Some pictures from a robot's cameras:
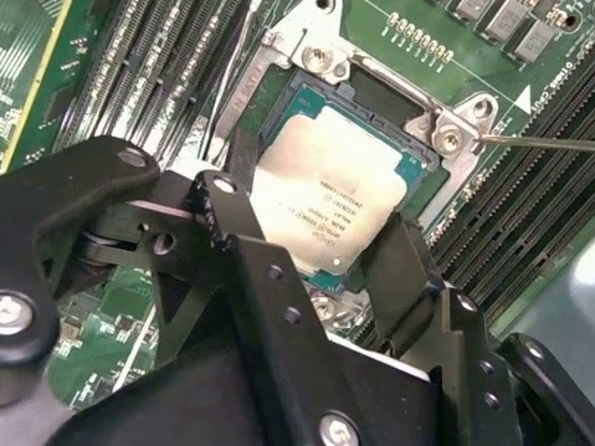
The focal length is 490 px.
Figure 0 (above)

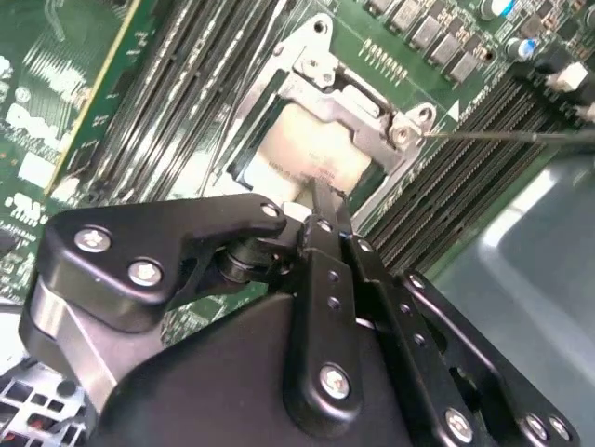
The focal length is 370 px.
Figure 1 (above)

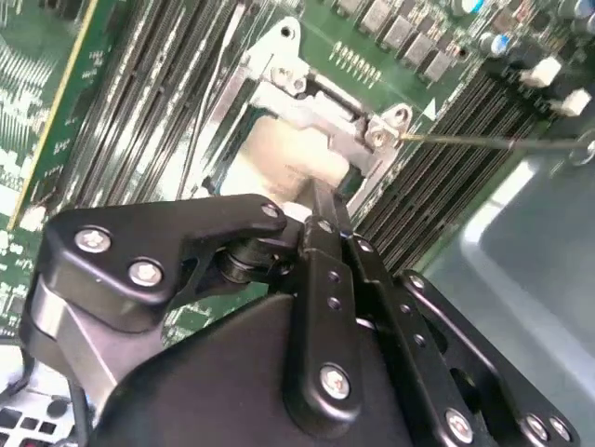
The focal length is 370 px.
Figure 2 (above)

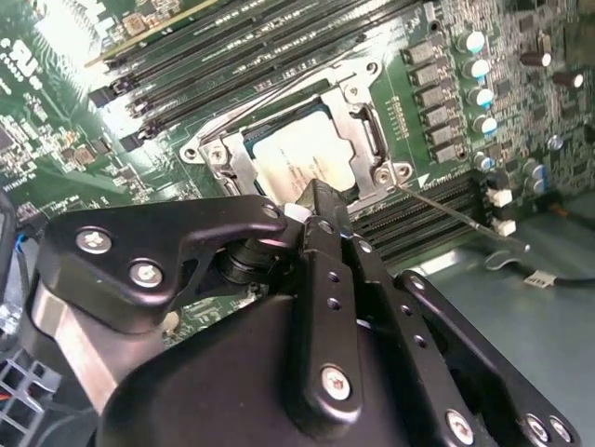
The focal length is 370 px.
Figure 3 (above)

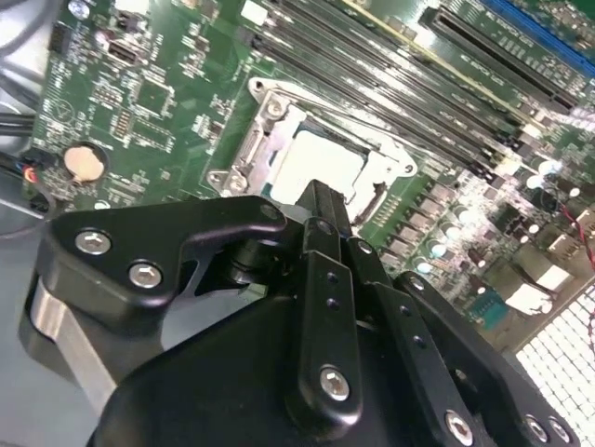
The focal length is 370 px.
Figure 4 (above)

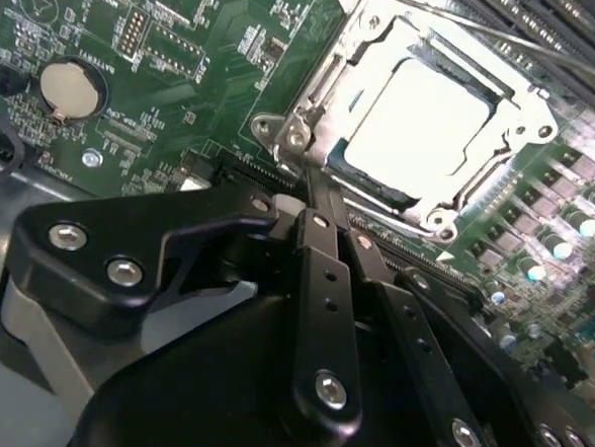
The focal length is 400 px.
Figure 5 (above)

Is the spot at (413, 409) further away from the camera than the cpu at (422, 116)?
Nope.
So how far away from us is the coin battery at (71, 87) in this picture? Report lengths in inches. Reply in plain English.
Relative to the camera, the coin battery at (71, 87) sits at a depth of 5.5 in.
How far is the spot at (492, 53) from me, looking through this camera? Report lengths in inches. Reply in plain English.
The distance between the camera and the spot at (492, 53) comes out to 5.6 in.
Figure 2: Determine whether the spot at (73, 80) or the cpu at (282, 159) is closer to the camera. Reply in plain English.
When the spot at (73, 80) and the cpu at (282, 159) are compared by distance to the camera, the closer is the spot at (73, 80).
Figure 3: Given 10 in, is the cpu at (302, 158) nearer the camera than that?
Yep.
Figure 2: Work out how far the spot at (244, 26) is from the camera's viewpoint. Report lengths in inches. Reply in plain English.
The camera sees the spot at (244, 26) at a depth of 5.2 in.
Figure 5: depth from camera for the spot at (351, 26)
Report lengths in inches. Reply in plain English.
Seen from the camera, the spot at (351, 26) lies at a depth of 5.2 in.
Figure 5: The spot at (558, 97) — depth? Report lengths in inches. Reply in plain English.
The spot at (558, 97) sits 6.0 in from the camera.
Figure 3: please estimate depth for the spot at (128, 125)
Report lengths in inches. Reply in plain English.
The distance from the camera to the spot at (128, 125) is 6.7 in.
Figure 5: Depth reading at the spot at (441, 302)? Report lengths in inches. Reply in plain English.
By my estimate, the spot at (441, 302) is 4.4 in from the camera.
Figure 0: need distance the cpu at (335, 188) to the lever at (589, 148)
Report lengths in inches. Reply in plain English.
Straight-line distance, the cpu at (335, 188) to the lever at (589, 148): 2.6 in.
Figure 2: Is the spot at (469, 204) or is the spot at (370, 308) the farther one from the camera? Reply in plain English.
Looking at the spot at (469, 204) and the spot at (370, 308), the one further back is the spot at (469, 204).
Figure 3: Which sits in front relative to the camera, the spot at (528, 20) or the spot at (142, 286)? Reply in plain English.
In the comparison between the spot at (528, 20) and the spot at (142, 286), the closer to the camera is the spot at (142, 286).
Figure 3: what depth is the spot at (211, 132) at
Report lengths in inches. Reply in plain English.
In camera coordinates, the spot at (211, 132) has a depth of 6.9 in.
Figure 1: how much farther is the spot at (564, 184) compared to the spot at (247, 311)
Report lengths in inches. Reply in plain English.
The spot at (564, 184) is more remote from the camera than the spot at (247, 311) by 3.4 in.
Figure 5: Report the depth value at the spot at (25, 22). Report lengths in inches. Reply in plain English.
The range from the camera to the spot at (25, 22) is 5.3 in.
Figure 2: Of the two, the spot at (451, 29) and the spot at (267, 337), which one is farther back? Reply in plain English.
Between the spot at (267, 337) and the spot at (451, 29), the one that lies farther from the camera is the spot at (451, 29).
